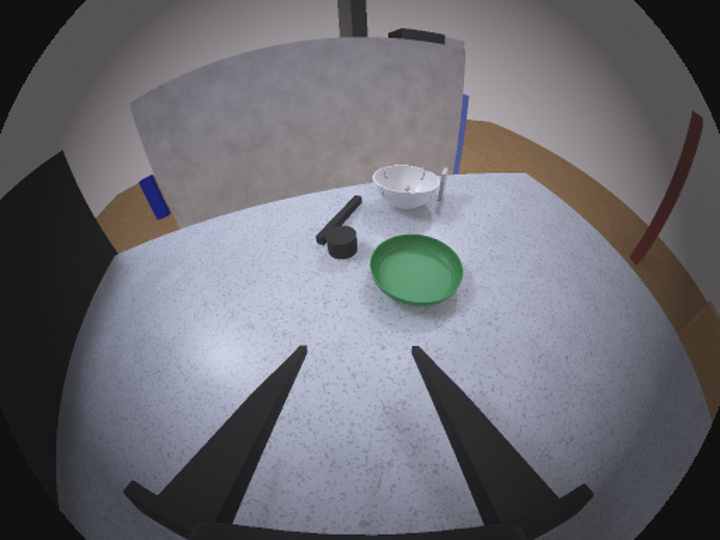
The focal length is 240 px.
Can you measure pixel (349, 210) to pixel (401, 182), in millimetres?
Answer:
113 mm
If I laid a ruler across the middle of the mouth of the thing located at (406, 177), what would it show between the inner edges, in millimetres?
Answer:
97 mm
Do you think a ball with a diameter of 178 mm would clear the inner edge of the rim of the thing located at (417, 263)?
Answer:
No
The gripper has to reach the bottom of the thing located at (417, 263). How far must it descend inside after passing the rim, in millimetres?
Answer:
16 mm
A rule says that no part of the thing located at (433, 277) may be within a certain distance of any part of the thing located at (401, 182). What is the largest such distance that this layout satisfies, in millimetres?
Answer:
61 mm
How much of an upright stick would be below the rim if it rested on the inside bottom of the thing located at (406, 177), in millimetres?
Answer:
42 mm
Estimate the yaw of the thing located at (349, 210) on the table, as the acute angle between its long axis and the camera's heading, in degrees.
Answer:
28 degrees
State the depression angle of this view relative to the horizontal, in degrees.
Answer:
47 degrees
